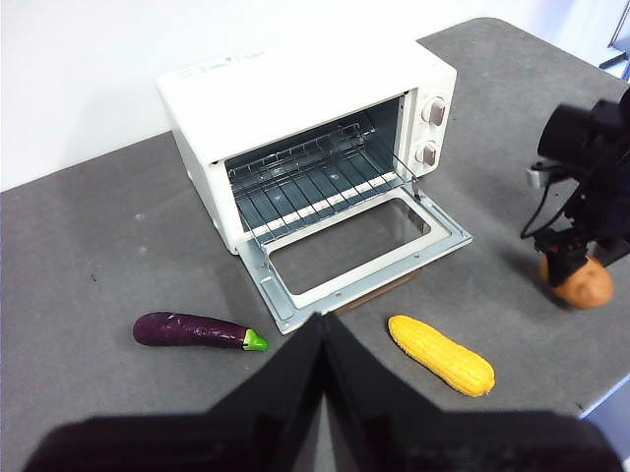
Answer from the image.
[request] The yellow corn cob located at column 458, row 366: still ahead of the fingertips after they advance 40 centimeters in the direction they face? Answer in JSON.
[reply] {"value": false}
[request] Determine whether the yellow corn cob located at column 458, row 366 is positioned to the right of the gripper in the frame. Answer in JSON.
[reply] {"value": true}
